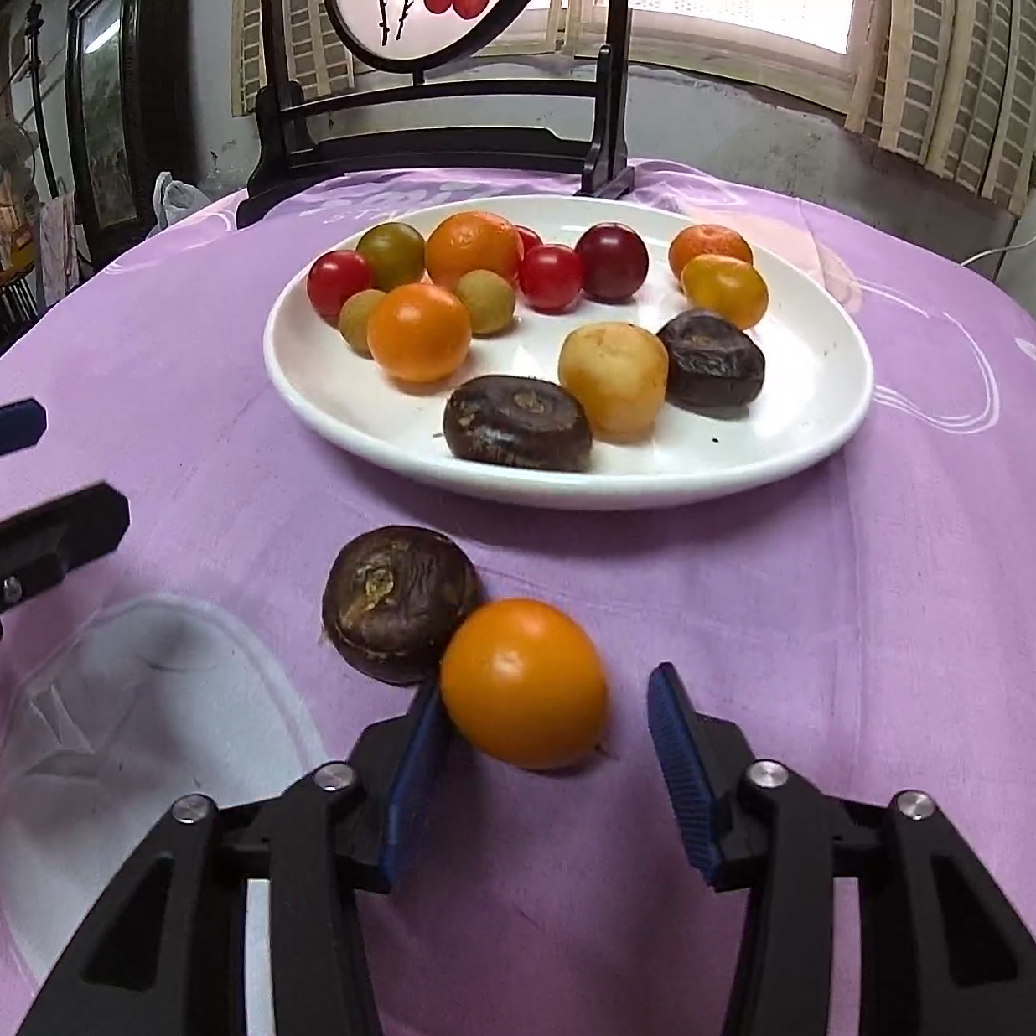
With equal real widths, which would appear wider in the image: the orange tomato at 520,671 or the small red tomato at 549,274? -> the orange tomato
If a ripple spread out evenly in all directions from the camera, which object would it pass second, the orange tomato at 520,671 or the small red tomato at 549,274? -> the small red tomato
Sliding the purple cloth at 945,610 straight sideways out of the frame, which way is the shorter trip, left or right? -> right
